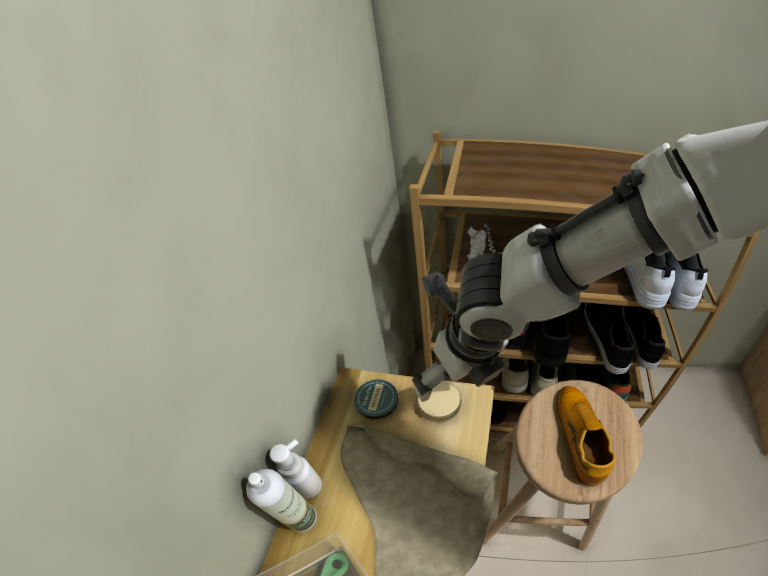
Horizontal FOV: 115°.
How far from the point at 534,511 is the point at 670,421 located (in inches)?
24.33

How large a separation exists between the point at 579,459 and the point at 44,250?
80.8cm

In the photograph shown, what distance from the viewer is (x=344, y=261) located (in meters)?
0.711

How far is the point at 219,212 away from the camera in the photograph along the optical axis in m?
0.363

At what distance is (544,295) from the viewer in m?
0.285

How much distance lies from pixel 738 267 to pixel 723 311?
2.189ft

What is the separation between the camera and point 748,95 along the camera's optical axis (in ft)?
1.775

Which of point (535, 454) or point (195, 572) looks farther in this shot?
point (535, 454)

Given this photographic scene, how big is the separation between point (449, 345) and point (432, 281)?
0.090 meters

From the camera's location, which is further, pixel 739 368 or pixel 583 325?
pixel 739 368

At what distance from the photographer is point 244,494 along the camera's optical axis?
421 mm

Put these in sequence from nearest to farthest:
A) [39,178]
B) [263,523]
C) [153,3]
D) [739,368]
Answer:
[39,178] → [153,3] → [263,523] → [739,368]

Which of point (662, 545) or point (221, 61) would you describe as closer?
point (221, 61)

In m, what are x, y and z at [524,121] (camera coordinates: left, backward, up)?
(-0.337, -0.813, 0.400)

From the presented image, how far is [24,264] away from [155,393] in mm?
166

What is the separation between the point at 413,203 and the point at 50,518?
0.660 m

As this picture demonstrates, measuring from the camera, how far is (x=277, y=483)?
40.3 centimetres

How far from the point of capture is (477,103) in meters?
0.816

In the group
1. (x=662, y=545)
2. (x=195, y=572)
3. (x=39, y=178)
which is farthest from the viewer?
(x=662, y=545)

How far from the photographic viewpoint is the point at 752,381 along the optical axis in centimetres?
98.9

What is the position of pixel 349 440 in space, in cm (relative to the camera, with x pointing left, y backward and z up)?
(5.7, -59.6, -25.3)

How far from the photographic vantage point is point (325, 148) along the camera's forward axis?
23.10 inches

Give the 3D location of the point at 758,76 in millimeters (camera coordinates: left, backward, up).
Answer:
(-913, -497, 516)
